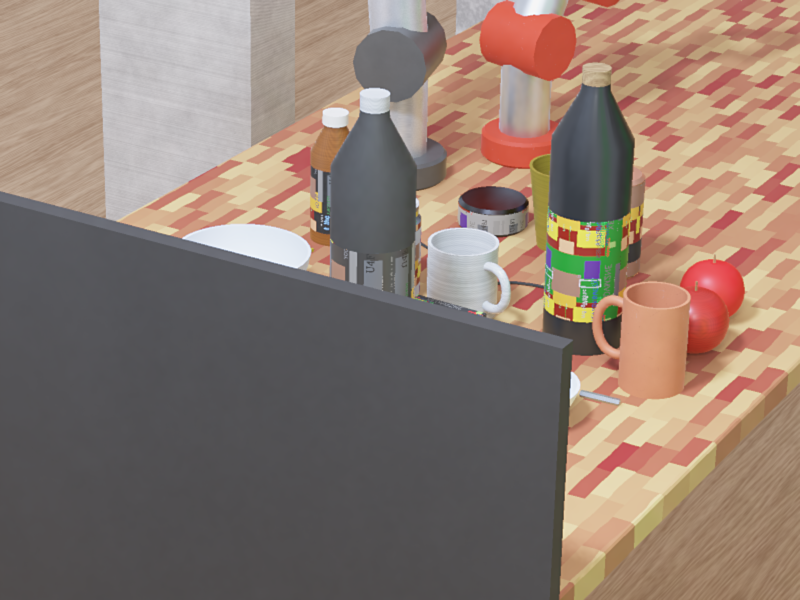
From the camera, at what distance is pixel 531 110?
3.114 m

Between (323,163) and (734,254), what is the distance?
0.495 meters

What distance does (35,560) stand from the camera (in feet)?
8.051

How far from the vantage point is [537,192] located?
2859mm

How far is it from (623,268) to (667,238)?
328 millimetres

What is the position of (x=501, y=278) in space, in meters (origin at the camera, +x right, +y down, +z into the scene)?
(0.110, -0.023, 2.658)

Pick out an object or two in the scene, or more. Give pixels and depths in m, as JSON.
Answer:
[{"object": "bottle", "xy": [588, 215], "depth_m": 2.567}]

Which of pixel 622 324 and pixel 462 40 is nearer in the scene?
pixel 622 324

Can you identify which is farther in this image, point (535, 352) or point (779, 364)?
point (779, 364)

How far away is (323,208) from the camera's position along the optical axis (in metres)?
2.872

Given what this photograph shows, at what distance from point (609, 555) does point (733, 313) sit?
1.705 ft

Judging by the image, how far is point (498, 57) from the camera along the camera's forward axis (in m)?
3.099

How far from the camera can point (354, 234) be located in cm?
248.1

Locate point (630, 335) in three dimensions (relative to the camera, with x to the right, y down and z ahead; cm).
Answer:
(23.7, 3.7, 252.8)

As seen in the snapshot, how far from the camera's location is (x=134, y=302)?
226.3cm

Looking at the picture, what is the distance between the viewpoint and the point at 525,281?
9.215 feet

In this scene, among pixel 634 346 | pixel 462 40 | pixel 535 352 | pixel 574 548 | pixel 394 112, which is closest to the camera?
pixel 535 352

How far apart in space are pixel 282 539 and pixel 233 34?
7.877 ft
